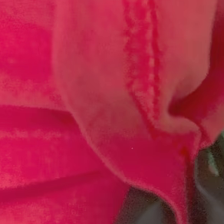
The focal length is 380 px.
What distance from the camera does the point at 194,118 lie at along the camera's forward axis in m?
0.081

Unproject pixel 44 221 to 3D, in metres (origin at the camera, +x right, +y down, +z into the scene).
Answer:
(-0.018, 0.029, 0.109)

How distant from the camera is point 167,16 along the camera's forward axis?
2.74 inches

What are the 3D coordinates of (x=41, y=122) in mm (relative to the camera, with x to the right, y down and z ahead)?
(-18, 2, 104)

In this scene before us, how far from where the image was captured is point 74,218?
0.349ft

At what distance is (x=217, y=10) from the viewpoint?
0.076 meters

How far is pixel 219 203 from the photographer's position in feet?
0.228

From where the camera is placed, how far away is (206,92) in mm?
81

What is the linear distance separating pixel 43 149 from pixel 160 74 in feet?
0.152

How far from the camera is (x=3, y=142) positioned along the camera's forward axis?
0.111 meters

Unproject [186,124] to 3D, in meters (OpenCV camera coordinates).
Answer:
(0.016, 0.003, 0.079)

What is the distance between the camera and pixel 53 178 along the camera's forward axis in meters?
0.108

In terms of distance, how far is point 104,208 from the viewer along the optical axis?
0.337ft

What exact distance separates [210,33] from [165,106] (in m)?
0.017
